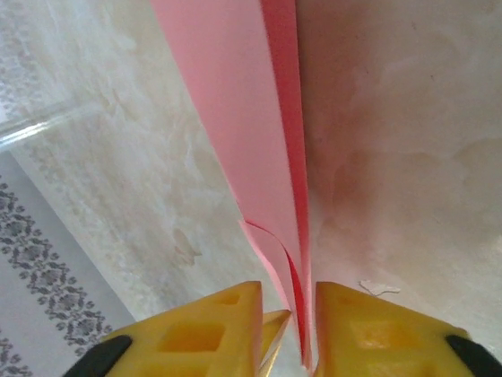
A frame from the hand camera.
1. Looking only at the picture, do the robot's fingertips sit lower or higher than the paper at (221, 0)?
lower
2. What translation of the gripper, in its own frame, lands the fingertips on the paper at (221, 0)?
left: 0.020 m; up: 0.071 m; forward: 0.048 m
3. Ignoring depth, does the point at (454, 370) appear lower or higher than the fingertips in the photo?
lower
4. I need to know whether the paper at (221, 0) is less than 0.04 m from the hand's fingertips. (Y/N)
N
